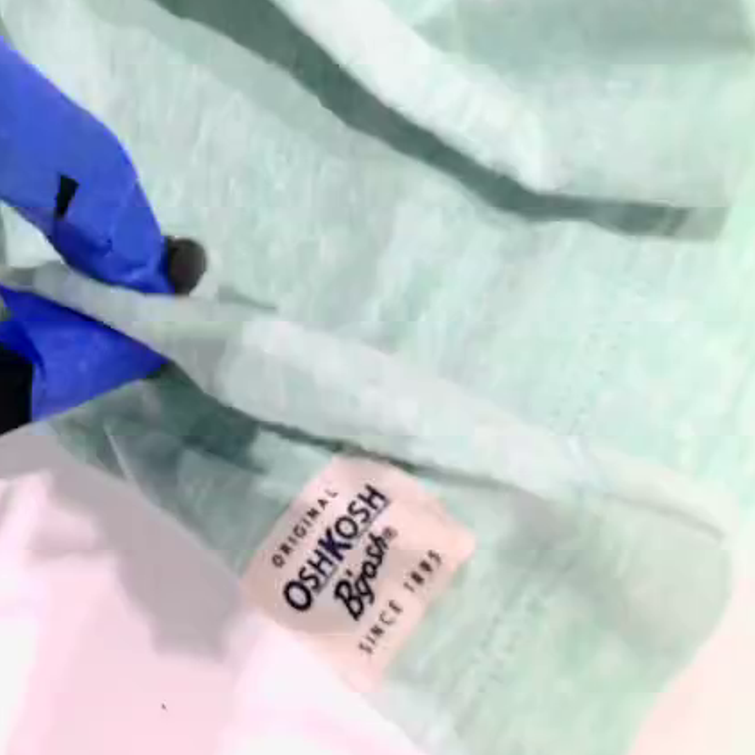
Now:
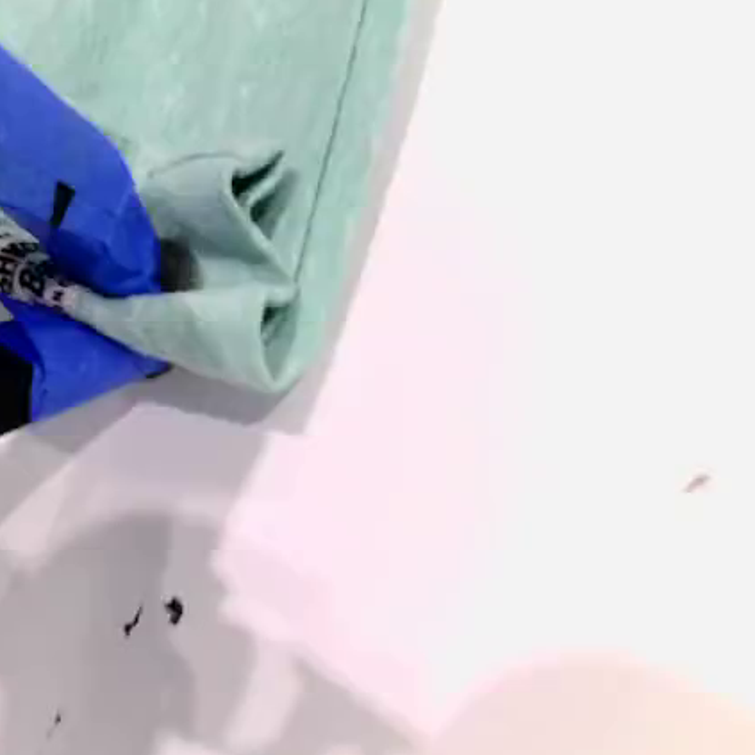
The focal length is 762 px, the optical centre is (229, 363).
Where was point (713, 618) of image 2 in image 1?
out of view
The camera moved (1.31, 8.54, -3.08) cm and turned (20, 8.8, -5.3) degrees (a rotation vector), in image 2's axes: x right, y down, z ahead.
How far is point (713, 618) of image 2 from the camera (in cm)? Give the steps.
In image 1: out of view, so can't triangulate
Depth ≈ 8.6 cm
